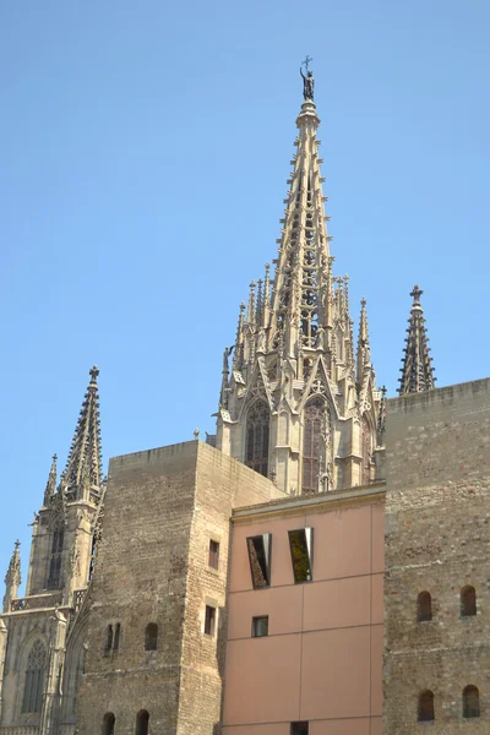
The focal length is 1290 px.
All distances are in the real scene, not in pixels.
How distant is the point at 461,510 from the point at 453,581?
1904 mm

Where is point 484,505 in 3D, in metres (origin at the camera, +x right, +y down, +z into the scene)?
(6.34, 3.65, 34.03)

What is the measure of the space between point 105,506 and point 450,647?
43.9 ft

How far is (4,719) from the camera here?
6819 cm

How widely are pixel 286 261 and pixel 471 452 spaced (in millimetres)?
43810

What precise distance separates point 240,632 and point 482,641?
372 inches

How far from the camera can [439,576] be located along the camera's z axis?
3419cm

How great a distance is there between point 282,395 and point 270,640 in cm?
3100

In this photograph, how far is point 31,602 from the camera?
70.8 m

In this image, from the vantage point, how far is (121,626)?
3959 cm

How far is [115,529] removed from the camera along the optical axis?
41.1 metres

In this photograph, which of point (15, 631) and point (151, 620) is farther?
point (15, 631)

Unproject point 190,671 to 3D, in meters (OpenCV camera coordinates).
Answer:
(-1.61, 8.99, 37.97)

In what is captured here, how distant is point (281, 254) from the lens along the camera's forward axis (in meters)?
77.9

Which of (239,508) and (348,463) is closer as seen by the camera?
(239,508)

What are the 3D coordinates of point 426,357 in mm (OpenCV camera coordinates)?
(10788, -617, 76250)

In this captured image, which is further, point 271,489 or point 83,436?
point 83,436

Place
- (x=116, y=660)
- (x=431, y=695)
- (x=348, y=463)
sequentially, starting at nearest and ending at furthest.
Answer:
(x=431, y=695) < (x=116, y=660) < (x=348, y=463)

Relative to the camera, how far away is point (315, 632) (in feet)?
125

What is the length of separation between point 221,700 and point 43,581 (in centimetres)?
3489

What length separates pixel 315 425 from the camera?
227ft

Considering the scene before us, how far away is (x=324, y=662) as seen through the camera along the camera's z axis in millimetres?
37531

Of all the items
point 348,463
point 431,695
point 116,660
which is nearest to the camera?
point 431,695
